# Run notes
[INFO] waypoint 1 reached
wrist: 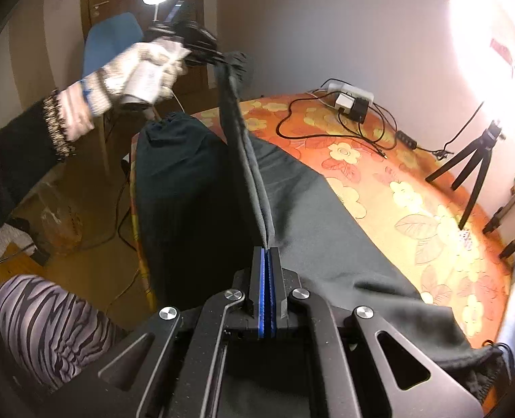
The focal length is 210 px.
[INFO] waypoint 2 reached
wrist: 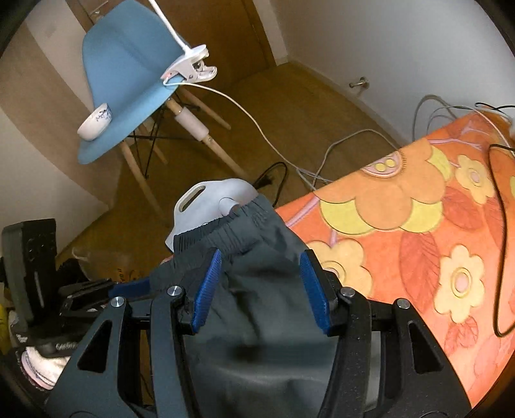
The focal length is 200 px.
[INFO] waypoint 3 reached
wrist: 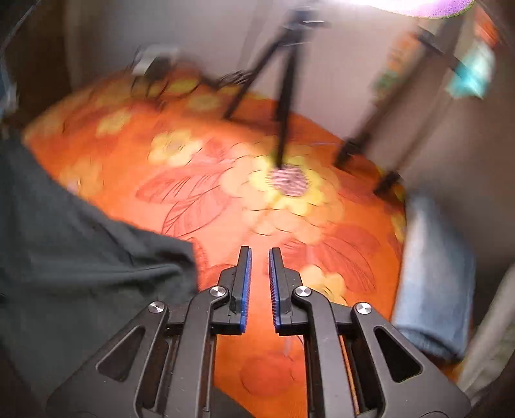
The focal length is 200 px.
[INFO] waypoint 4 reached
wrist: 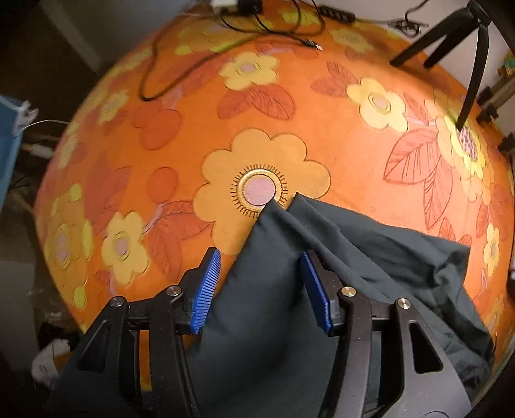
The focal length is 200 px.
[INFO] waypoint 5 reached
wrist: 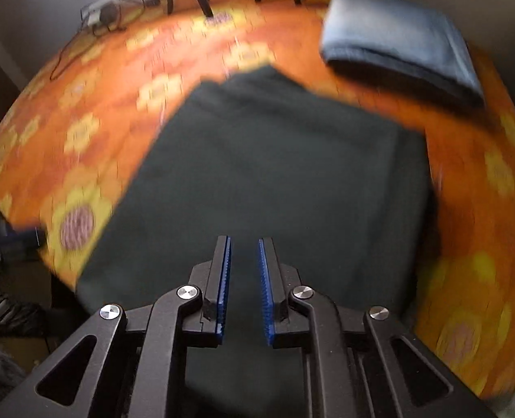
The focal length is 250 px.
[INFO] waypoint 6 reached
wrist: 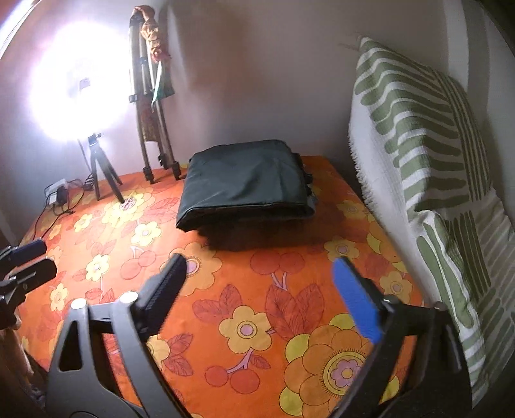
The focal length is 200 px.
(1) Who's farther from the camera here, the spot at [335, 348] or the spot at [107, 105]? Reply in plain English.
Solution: Of the spot at [335, 348] and the spot at [107, 105], the one farther from the camera is the spot at [107, 105].
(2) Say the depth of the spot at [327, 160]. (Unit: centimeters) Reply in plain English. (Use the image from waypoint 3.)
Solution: The spot at [327, 160] sits 29.0 cm from the camera.
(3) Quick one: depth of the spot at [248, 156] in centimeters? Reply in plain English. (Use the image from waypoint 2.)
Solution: The depth at the spot at [248, 156] is 68.9 cm.
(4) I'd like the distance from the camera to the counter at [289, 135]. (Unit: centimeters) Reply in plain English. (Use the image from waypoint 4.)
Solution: The range from the camera to the counter at [289, 135] is 15.5 cm.
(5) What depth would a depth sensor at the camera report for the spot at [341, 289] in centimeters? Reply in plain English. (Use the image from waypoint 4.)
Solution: In camera coordinates, the spot at [341, 289] has a depth of 7.7 cm.
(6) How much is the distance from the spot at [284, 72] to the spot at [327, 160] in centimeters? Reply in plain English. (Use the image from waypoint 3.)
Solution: Straight-line distance, the spot at [284, 72] to the spot at [327, 160]: 15.1 cm.
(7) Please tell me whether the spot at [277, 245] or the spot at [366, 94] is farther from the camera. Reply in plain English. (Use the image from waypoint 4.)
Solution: As for the spot at [277, 245] and the spot at [366, 94], the farther away is the spot at [366, 94].
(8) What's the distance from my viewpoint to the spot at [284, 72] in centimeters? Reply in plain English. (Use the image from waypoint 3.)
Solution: The camera sees the spot at [284, 72] at a depth of 18.7 cm.
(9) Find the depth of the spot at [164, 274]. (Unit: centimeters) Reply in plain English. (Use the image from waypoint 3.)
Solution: The distance between the lens and the spot at [164, 274] is 14.0 cm.
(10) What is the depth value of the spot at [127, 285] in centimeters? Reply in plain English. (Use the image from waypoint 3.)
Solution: The camera sees the spot at [127, 285] at a depth of 13.0 cm.
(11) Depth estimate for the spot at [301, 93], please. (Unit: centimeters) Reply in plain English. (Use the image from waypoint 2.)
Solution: The range from the camera to the spot at [301, 93] is 77.0 cm.
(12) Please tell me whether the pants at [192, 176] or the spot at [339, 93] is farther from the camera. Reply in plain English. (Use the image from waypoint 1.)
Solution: Of the pants at [192, 176] and the spot at [339, 93], the one with the larger depth is the spot at [339, 93].
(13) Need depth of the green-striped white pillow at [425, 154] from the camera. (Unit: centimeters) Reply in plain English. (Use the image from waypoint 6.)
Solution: The distance from the camera to the green-striped white pillow at [425, 154] is 29.2 cm.
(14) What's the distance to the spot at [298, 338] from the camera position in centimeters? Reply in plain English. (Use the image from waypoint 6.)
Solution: Looking through the camera, the spot at [298, 338] is about 20.6 cm away.
